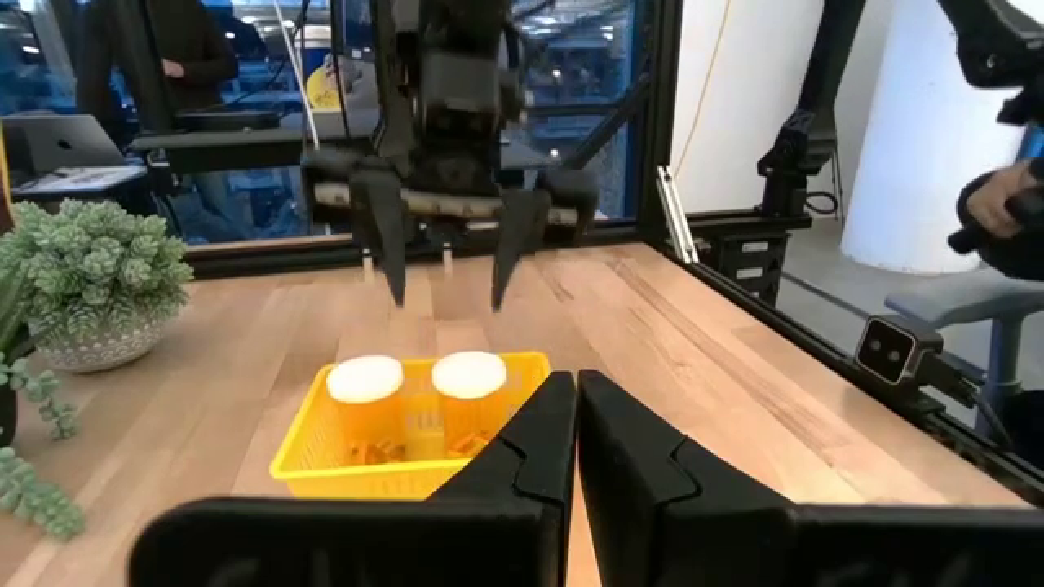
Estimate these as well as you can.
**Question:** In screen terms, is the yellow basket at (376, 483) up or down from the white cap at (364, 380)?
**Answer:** Down

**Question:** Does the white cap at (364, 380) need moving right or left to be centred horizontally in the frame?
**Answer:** Right

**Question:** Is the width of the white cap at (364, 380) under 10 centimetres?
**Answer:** Yes

